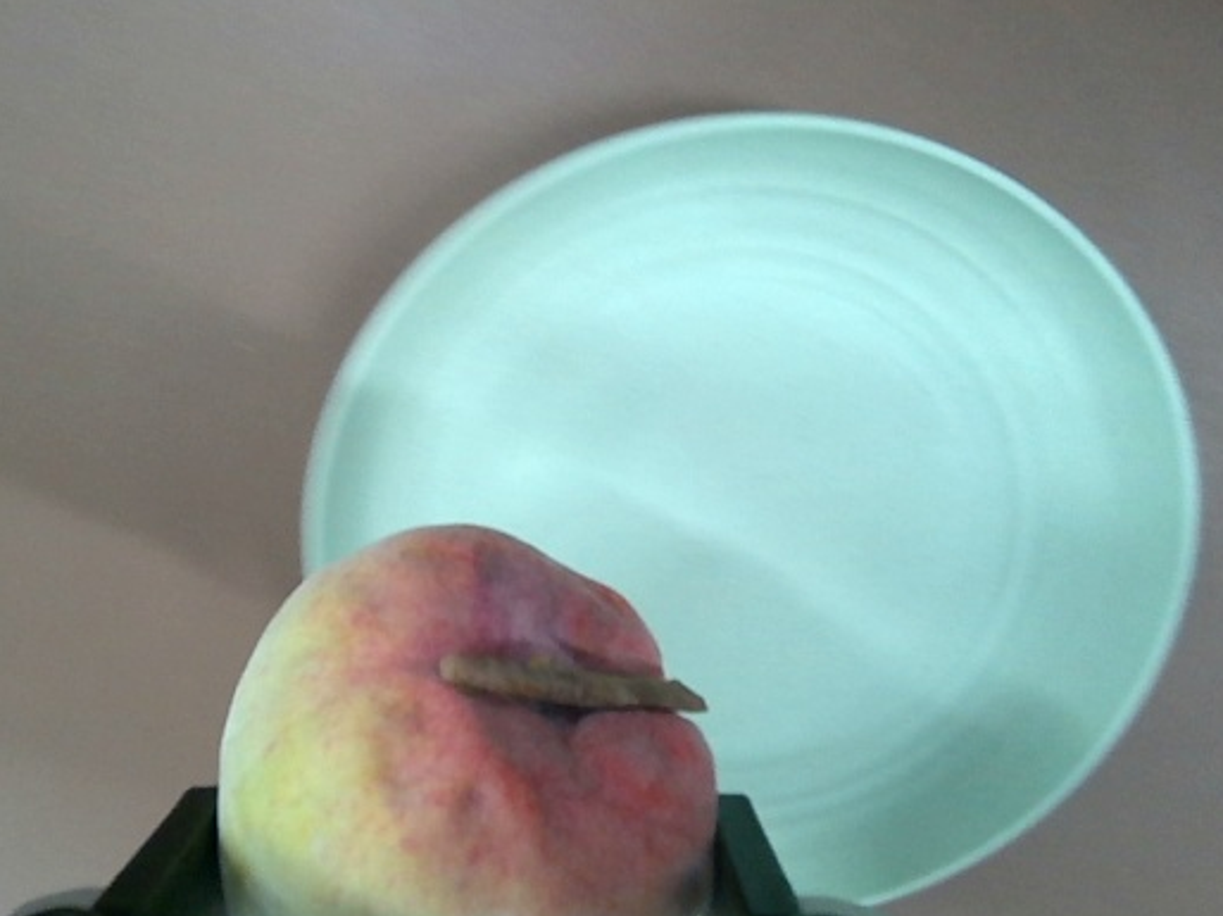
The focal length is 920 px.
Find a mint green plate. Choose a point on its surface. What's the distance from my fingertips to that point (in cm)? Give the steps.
Where the fingertips would meet: at (476, 824), depth ≈ 16.4 cm
Mint green plate: at (798, 377), depth ≈ 24.5 cm
Ahead = object depth - fingertip depth = 24.5 - 16.4 = 8.1 cm
Right of the fingertips ≈ 8.0 cm
Down from the fingertips ≈ -9.0 cm
Distance = sqrt(ahead^2 + right^2 + down^2) = sqrt(8.1^2 + 8.0^2 + (-9.0)^2) = 14.5 cm
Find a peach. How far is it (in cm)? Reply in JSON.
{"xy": [465, 871], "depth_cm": 10.9}
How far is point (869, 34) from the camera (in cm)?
22.1
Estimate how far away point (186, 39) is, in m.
0.23
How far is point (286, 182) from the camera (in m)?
0.24
